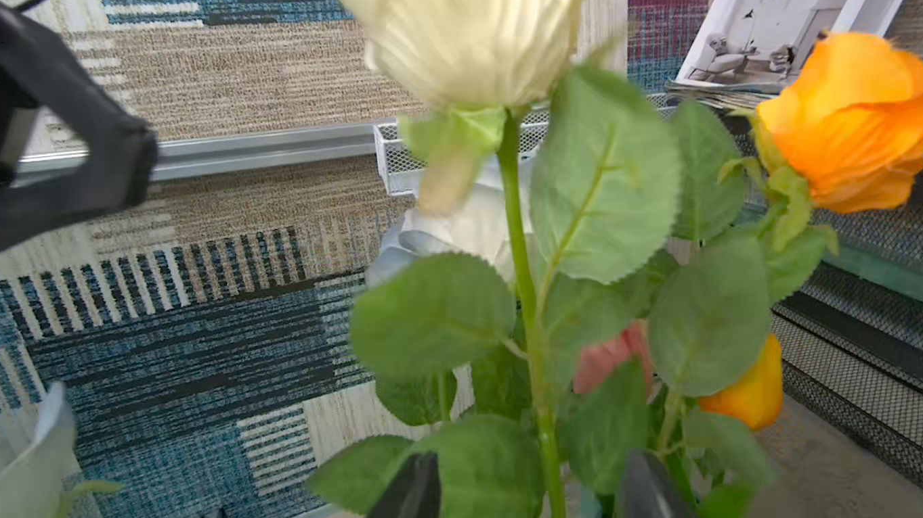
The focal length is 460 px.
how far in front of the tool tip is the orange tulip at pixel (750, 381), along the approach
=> Approximately 7.5 cm
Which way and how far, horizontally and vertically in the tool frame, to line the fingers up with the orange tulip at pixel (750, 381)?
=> 8.7 cm to the right and 4.7 cm down
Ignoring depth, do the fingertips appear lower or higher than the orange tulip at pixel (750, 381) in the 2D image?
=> Lower
